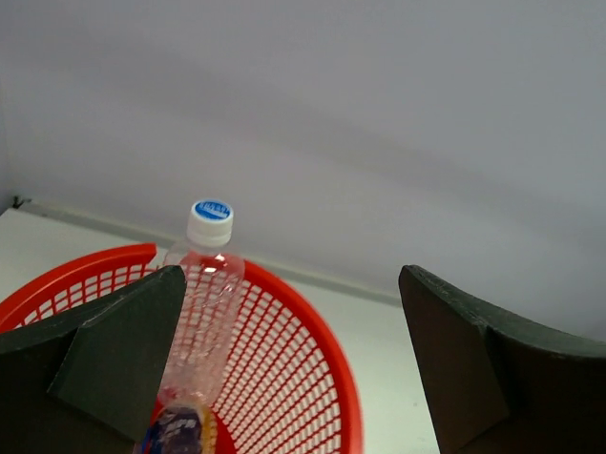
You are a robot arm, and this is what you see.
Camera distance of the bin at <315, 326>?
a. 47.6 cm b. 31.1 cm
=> b.
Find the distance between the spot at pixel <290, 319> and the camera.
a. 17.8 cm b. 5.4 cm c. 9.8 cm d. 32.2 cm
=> d.
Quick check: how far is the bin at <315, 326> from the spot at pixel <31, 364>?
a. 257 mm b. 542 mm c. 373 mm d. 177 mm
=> a.
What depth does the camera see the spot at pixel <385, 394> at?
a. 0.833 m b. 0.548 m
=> b.
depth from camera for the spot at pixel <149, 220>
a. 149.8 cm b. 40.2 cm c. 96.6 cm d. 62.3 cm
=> d.
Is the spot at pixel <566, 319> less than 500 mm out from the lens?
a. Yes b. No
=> b.
